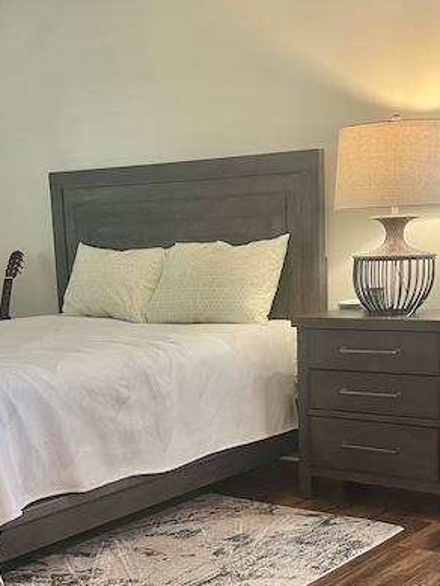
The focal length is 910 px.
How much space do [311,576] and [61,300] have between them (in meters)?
2.87

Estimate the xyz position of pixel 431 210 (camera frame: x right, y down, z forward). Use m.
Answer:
(0.88, -0.34, 3.89)

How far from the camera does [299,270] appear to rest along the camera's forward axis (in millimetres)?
4216

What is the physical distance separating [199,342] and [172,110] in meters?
1.63

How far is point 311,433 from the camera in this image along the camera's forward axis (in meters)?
3.64

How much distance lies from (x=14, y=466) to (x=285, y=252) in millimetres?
1884

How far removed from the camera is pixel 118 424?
3088 millimetres

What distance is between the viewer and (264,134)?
4.40 m

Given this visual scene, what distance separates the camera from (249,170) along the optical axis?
4377 mm

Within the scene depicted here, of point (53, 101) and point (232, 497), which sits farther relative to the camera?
point (53, 101)

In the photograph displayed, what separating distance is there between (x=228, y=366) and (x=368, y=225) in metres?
0.99

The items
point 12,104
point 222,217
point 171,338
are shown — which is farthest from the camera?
point 12,104

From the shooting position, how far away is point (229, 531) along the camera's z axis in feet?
10.7

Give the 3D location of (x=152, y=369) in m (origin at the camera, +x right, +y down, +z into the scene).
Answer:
(-0.24, 0.28, 3.25)

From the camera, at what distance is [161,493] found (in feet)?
10.8

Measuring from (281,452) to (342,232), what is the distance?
1024 mm

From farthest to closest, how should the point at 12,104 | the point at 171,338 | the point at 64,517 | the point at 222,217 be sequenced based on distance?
the point at 12,104 → the point at 222,217 → the point at 171,338 → the point at 64,517

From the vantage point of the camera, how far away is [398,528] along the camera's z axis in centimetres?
326

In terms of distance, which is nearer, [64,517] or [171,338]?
[64,517]

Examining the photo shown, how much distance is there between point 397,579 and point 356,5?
2.46 meters

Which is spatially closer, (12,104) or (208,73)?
(208,73)

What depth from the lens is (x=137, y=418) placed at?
317 cm

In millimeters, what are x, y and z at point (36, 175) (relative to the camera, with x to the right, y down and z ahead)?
(-1049, -659, 5392)
